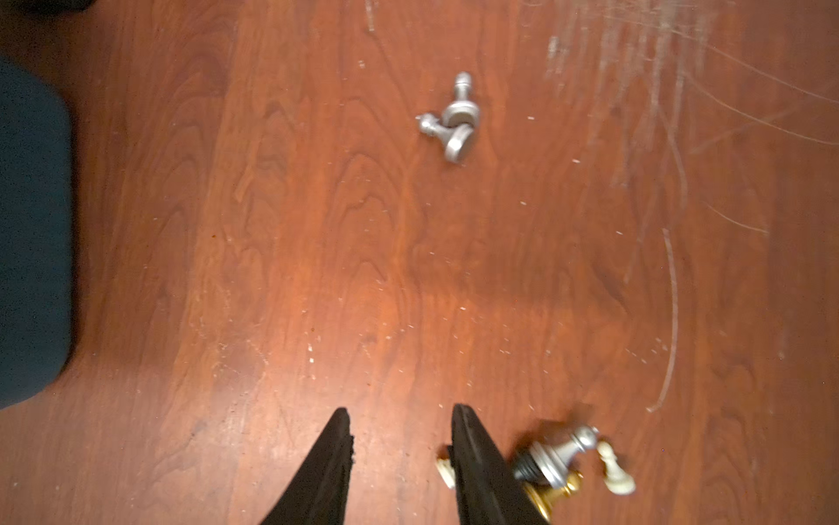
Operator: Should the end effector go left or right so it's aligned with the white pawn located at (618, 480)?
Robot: Hmm, right.
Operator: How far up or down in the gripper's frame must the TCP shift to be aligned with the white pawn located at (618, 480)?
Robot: You'd move 10.8 cm down.
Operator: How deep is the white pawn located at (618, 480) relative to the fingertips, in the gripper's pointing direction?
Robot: Approx. 4.5 cm.
